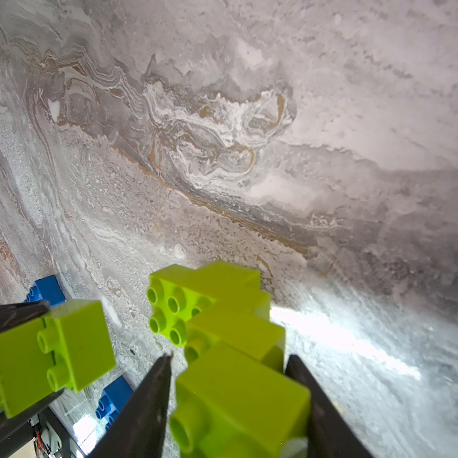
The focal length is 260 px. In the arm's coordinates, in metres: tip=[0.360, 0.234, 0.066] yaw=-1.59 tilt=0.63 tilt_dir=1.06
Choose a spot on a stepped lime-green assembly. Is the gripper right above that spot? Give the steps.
Stepped lime-green assembly: pixel (234, 329)
Going straight down, the gripper lands at: (280, 307)
Error right in the picture: about 0.003 m
Error up in the picture: about 0.016 m (measured parallel to the ground, though from here the point appears below the landing spot)
Picture right, in the arm's axes = (cos(yaw), sin(yaw)) = (cos(-1.59), sin(-1.59)) = (-0.019, -1.000)
Picture up, in the arm's axes = (-sin(yaw), cos(yaw)) = (1.000, -0.019)
Move = error right * picture right + error up * picture up = 0.003 * (-0.019, -1.000) + 0.016 * (1.000, -0.019) = (0.016, -0.003) m
New position = tip + move = (0.360, 0.234) + (0.016, -0.003) = (0.376, 0.231) m
Distance to move = sqrt(0.016^2 + (-0.003)^2) = 0.016 m
Lined up (within 0.02 m)? 0.016 < 0.02, so yes
